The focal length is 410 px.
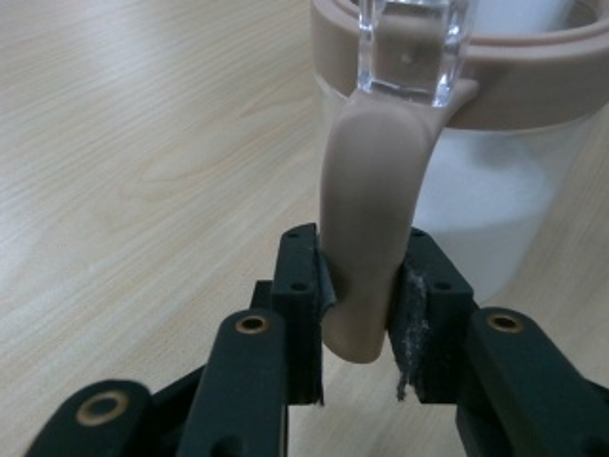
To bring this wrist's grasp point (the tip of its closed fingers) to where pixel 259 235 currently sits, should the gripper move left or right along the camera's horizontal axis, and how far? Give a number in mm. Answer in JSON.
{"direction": "left", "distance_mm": 33}

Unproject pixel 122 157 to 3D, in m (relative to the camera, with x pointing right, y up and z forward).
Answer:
(-0.092, 0.036, 0.211)

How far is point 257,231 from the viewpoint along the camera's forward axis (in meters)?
0.172

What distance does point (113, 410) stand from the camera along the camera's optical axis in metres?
0.057

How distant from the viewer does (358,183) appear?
0.233 feet

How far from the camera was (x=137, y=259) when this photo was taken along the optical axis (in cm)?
16.4

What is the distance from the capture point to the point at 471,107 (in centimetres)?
8.0

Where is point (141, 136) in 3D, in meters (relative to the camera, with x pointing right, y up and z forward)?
(-0.088, 0.050, 0.224)

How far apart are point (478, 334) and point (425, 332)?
0.033 ft

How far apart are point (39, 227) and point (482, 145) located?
0.177 meters

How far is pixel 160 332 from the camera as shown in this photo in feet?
0.464

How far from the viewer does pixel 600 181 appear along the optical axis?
18.6 cm

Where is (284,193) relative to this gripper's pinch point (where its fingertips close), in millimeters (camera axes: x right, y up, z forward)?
(-23, 22, 76)

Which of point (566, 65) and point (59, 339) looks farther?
point (59, 339)

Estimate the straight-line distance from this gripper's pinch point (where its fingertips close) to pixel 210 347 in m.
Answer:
0.061

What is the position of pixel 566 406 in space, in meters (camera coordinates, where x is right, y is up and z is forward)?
(0.033, -0.022, 0.050)

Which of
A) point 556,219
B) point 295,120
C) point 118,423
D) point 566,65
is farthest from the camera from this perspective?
point 295,120

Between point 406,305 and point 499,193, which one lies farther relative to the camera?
point 499,193

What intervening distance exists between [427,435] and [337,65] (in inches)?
4.01

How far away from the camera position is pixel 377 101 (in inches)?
2.79

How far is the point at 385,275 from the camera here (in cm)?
7.5

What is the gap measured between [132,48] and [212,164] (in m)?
0.164

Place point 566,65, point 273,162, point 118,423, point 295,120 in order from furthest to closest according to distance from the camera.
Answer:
point 295,120 > point 273,162 > point 566,65 > point 118,423

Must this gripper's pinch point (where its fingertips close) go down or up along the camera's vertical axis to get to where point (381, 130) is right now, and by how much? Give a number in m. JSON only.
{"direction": "up", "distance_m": 0.023}

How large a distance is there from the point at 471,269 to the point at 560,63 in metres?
0.068

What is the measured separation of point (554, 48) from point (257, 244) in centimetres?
12.0

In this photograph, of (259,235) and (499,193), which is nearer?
(499,193)
